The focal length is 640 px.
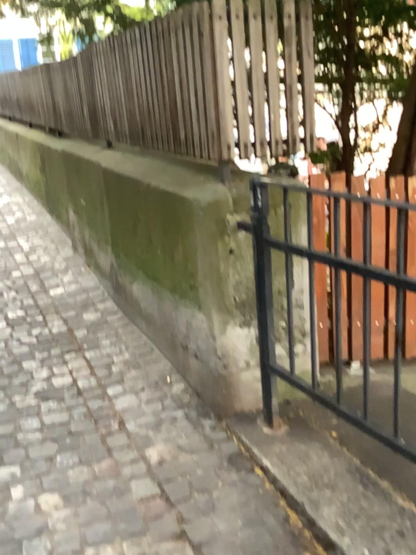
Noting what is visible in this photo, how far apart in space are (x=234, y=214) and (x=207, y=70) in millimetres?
553

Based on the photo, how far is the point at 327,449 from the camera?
2.34 metres

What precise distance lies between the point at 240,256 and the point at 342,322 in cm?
47

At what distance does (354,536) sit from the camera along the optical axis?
1.89 m

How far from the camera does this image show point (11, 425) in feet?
8.55

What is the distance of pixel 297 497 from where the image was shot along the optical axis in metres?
2.09

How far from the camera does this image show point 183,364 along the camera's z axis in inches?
114

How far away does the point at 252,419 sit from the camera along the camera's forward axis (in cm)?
259

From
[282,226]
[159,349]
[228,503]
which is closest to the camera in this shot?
[228,503]

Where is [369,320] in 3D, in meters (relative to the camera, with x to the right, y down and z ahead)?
(0.66, 0.17, 2.63)

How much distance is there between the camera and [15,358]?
3197 mm

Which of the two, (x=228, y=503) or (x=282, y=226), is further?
(x=282, y=226)

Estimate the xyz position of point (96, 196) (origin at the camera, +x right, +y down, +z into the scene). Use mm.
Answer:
(-689, -499, 3889)

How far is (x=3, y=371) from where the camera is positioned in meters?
3.07

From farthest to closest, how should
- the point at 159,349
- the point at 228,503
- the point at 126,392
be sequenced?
1. the point at 159,349
2. the point at 126,392
3. the point at 228,503

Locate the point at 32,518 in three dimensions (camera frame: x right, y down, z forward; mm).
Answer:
(-573, 788, 2078)

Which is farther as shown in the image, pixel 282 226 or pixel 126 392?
pixel 126 392

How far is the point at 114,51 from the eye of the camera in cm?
344

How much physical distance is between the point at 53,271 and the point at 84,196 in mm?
649

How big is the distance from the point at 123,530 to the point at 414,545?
0.87 metres

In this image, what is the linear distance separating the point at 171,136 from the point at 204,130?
0.42m

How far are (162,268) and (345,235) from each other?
34.7 inches
